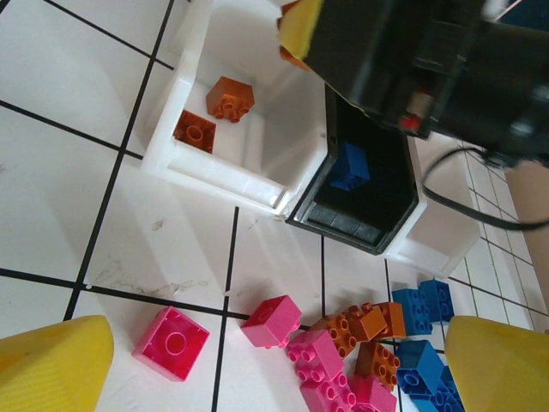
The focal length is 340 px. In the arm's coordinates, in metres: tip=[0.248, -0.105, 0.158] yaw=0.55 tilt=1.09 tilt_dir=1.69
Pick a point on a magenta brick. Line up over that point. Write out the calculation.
Magenta brick: at (374, 398)
Where the gripper would land: (120, 357)
Error right in the picture: about 0.186 m
Error up in the picture: about -0.025 m
Picture right, in the arm's axes = (cos(yaw), sin(yaw)) = (cos(0.55), sin(0.55)) = (0.853, 0.523)
Picture up, in the arm's axes = (-sin(yaw), cos(yaw)) = (-0.523, 0.853)
Move = error right * picture right + error up * picture up = 0.186 * (0.853, 0.523) + (-0.025) * (-0.523, 0.853) = (0.172, 0.076) m
New position = tip + move = (0.248, -0.105) + (0.172, 0.076) = (0.420, -0.029) m
Distance to move = sqrt(0.172^2 + 0.076^2) = 0.188 m
Lined up before the move (within 0.02 m)? 0.188 >= 0.02, so no
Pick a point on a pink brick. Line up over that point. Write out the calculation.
Pink brick: at (269, 325)
Where the gripper would land: (120, 357)
Error right in the picture: about 0.085 m
Error up in the picture: about 0.022 m
Picture right, in the arm's axes = (cos(yaw), sin(yaw)) = (cos(0.55), sin(0.55)) = (0.853, 0.523)
Picture up, in the arm's axes = (-sin(yaw), cos(yaw)) = (-0.523, 0.853)
Move = error right * picture right + error up * picture up = 0.085 * (0.853, 0.523) + 0.022 * (-0.523, 0.853) = (0.061, 0.063) m
New position = tip + move = (0.248, -0.105) + (0.061, 0.063) = (0.309, -0.042) m
Distance to move = sqrt(0.061^2 + 0.063^2) = 0.088 m
Lined up before the move (within 0.02 m)? 0.088 >= 0.02, so no
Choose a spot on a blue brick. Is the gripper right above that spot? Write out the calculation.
Blue brick: at (410, 298)
Where the gripper would land: (120, 357)
Error right in the picture: about 0.278 m
Error up in the picture: about 0.067 m
Picture right, in the arm's axes = (cos(yaw), sin(yaw)) = (cos(0.55), sin(0.55)) = (0.853, 0.523)
Picture up, in the arm's axes = (-sin(yaw), cos(yaw)) = (-0.523, 0.853)
Move = error right * picture right + error up * picture up = 0.278 * (0.853, 0.523) + 0.067 * (-0.523, 0.853) = (0.202, 0.203) m
New position = tip + move = (0.248, -0.105) + (0.202, 0.203) = (0.450, 0.098) m
Distance to move = sqrt(0.202^2 + 0.203^2) = 0.286 m
Lined up (within 0.02 m)? 0.286 >= 0.02, so no
